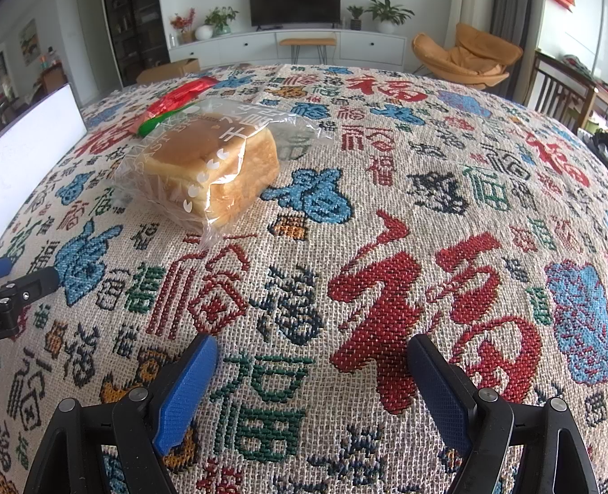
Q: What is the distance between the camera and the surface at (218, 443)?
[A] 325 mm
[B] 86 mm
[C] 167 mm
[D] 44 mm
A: B
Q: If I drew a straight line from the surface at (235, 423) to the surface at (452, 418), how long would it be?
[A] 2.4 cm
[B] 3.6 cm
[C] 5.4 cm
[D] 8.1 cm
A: D
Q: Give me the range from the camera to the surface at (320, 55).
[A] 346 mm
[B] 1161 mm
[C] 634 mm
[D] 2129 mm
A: D
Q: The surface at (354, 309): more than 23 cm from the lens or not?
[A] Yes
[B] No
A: B
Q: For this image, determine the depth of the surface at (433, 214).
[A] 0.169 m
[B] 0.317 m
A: A
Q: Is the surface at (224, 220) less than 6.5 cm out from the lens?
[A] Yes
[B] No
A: B
